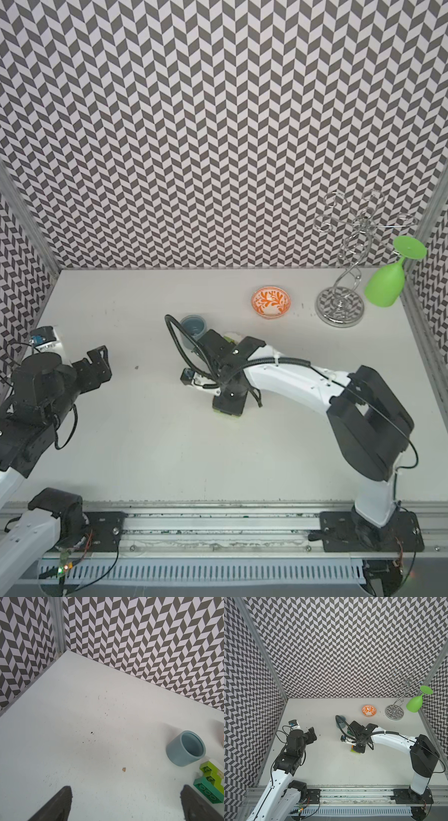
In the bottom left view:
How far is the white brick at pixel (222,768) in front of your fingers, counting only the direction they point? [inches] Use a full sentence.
The forward offset of the white brick at pixel (222,768) from the gripper's fingertips along the gripper's pointing direction is 8.0 in.
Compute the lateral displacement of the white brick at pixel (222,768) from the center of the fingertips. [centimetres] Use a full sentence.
In the left-right direction, the white brick at pixel (222,768) is displaced from the claw by 30.2 cm to the right.
